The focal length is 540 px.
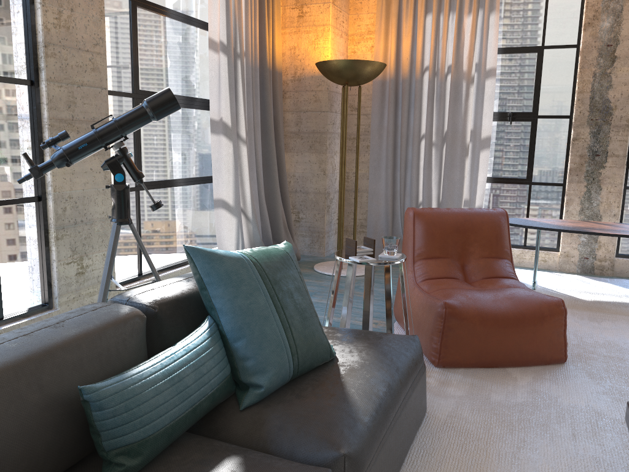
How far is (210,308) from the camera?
1.69 meters

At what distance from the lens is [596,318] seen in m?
3.72

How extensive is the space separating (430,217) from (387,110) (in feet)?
7.75

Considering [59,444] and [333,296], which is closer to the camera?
[59,444]

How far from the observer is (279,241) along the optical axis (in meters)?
4.95

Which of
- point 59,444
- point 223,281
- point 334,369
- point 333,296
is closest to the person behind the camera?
point 59,444

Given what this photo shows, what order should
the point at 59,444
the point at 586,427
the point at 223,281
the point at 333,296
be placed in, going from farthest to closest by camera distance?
the point at 333,296, the point at 586,427, the point at 223,281, the point at 59,444

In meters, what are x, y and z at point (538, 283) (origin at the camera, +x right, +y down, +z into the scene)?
(1.92, 0.40, 4.66)

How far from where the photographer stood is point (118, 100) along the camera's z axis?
11.6ft

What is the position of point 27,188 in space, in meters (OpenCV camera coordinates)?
(-1.56, -0.26, 2.97)

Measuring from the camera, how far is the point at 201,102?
4363 mm

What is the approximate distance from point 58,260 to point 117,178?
2.67 feet

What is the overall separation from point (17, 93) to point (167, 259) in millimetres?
1646

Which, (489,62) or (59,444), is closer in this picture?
(59,444)

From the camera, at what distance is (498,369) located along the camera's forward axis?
284 centimetres

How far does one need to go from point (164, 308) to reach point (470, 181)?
4.15 metres

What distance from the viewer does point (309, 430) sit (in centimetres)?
151

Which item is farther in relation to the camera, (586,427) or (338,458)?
(586,427)

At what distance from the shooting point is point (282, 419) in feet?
5.09

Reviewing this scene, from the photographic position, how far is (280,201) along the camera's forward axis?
491 cm

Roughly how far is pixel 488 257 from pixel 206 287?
2209mm

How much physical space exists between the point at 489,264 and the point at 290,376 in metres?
2.03

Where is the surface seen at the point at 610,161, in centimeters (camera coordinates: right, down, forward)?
(265, -66, 487)
